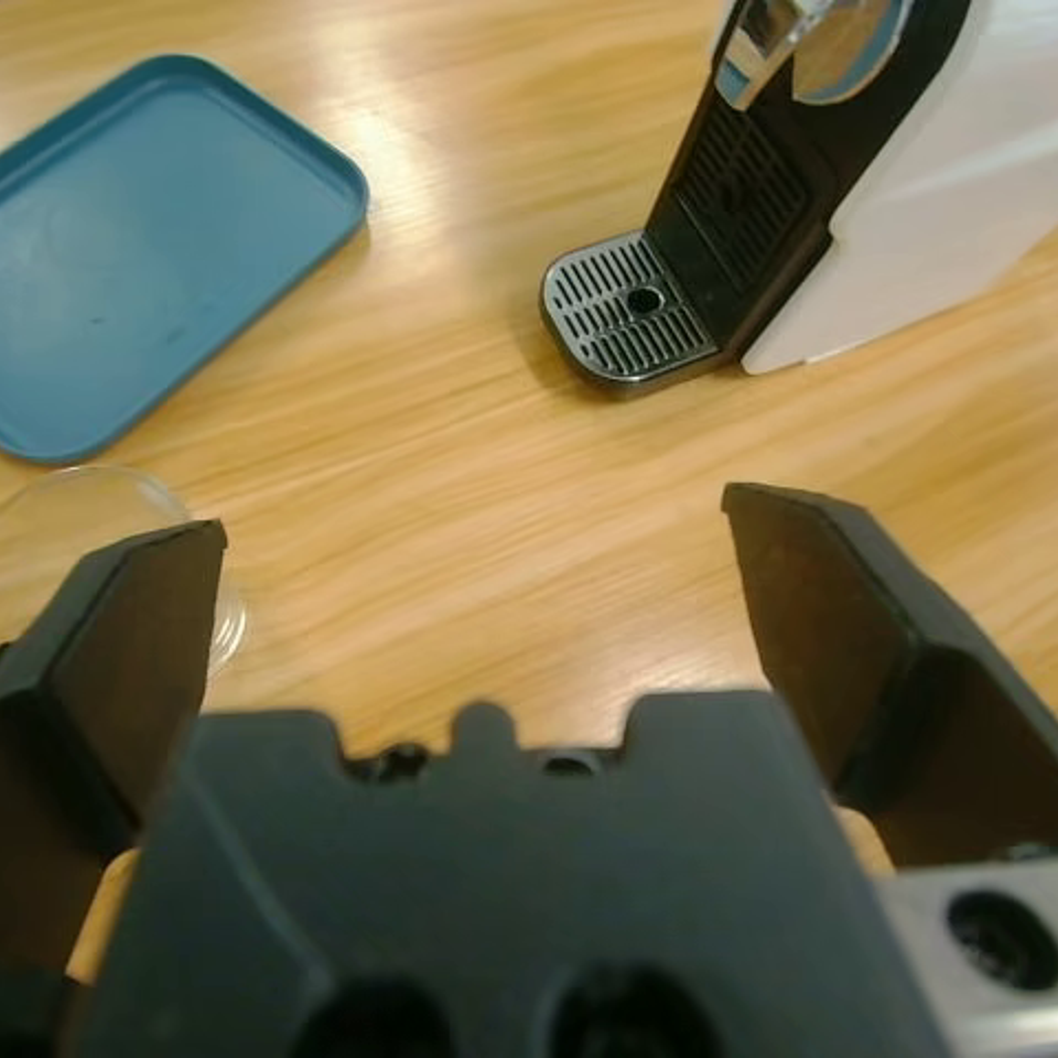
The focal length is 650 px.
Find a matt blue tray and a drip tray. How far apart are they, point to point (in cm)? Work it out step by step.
Matt blue tray: pixel (93, 263), depth ≈ 34.1 cm
Drip tray: pixel (622, 320), depth ≈ 34.0 cm
Gap in the image plane ≈ 27.8 cm
Depth gap = 34.1 − 34.0 = 0.1 cm
Distance = √(gap in the image plane² + depth gap²) = √(27.8² + 0.1²) = 27.8 cm
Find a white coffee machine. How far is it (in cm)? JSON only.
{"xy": [878, 155], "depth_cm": 22.6}
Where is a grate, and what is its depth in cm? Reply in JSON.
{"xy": [741, 192], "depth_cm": 28.4}
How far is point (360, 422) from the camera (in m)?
0.333
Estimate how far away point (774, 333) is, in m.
0.325
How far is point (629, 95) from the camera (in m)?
0.422
